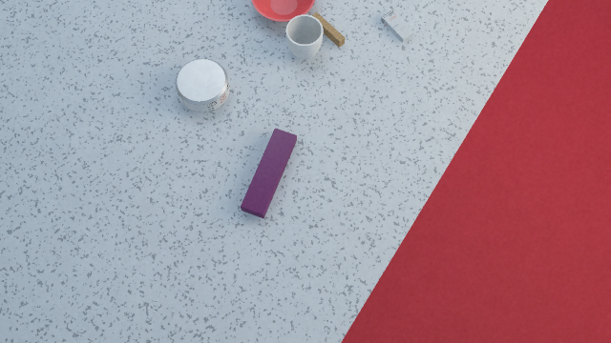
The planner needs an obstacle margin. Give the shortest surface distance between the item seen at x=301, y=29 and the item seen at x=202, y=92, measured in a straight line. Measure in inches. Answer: 4.4
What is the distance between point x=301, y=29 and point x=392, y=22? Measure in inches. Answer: 6.2
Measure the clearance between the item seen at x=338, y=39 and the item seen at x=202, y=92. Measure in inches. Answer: 7.1
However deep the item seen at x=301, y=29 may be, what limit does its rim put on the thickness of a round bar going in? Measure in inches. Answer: 2.2
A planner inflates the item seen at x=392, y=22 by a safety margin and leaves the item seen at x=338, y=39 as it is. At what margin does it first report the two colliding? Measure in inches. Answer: 3.1
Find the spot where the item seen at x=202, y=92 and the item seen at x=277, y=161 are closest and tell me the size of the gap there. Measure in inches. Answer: 3.9
